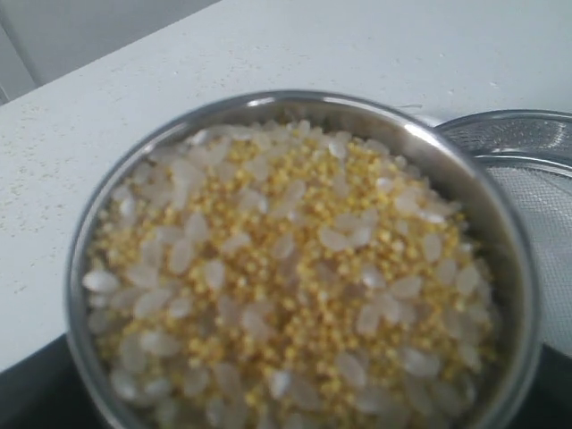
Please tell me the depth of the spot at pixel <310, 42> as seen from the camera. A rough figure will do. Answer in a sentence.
Along the camera's viewing axis, the spot at pixel <310, 42> is 47 centimeters out.
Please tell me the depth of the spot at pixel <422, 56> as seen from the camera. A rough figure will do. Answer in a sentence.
Along the camera's viewing axis, the spot at pixel <422, 56> is 43 centimeters out.
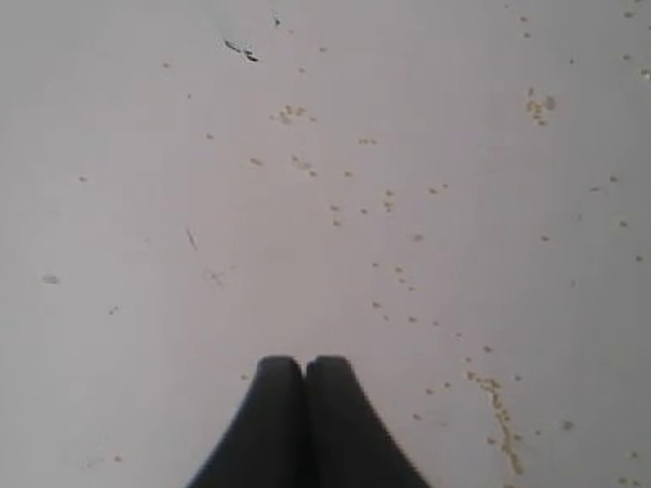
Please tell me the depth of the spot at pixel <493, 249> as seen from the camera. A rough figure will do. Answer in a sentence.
Along the camera's viewing axis, the spot at pixel <493, 249> is 27 centimeters out.
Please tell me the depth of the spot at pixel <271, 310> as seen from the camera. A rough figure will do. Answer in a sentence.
Along the camera's viewing axis, the spot at pixel <271, 310> is 27 centimeters out.
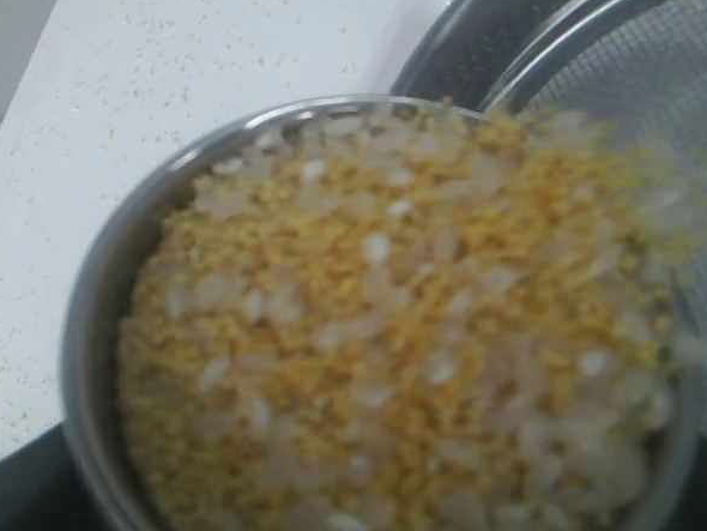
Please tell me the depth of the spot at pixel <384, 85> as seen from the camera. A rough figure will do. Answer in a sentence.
Along the camera's viewing axis, the spot at pixel <384, 85> is 23 centimeters out.
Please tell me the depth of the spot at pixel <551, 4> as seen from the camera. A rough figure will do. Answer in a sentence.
Along the camera's viewing axis, the spot at pixel <551, 4> is 16 centimeters out.
